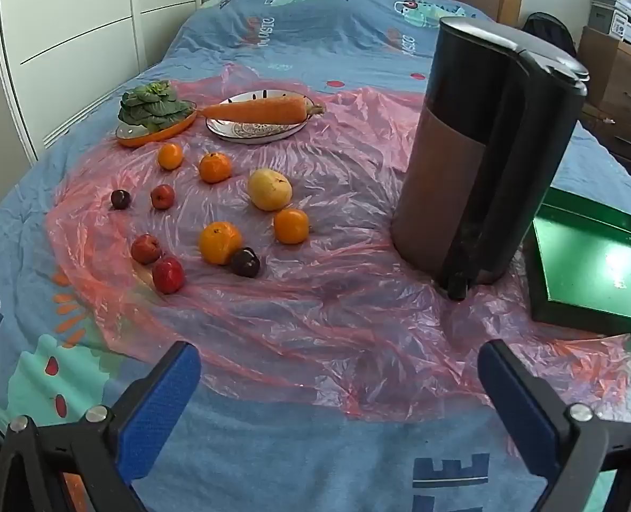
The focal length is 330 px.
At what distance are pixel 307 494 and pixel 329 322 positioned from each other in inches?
5.68

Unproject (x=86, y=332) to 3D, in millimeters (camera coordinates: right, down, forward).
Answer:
(-234, 78, 269)

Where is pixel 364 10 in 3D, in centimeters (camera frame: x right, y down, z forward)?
(16.5, -90.9, 96.1)

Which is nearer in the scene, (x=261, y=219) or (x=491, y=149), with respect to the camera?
(x=491, y=149)

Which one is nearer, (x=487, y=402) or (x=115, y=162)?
(x=487, y=402)

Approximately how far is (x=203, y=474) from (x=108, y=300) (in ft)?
0.653

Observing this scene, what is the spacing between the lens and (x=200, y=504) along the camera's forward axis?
17.7cm

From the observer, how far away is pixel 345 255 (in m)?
0.326

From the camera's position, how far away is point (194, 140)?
497 mm

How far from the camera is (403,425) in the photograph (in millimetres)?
217

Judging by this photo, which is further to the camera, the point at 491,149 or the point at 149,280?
the point at 149,280

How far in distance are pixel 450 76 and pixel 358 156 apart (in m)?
0.235

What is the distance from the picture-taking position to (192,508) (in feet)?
0.573

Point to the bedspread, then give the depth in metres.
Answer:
[448,476], 0.187 metres

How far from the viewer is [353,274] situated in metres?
0.308

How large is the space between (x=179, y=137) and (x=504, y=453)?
0.616 metres

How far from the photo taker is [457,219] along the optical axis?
0.265 meters

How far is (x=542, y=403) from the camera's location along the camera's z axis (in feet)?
0.202
